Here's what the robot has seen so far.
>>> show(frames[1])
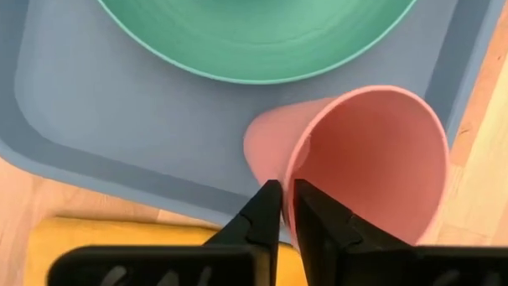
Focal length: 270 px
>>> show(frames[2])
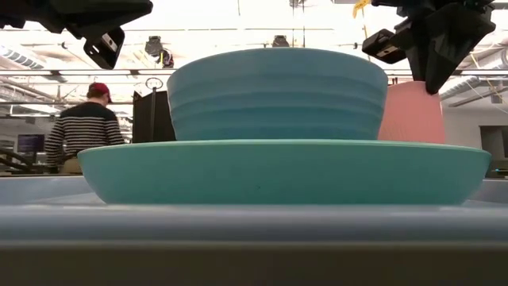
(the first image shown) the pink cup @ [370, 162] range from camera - 5.9 inches
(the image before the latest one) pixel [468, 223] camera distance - 8.8 inches
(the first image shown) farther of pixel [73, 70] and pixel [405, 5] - pixel [73, 70]
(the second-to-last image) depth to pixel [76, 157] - 8.2 inches
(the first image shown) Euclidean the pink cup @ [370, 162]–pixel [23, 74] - 10.0 inches
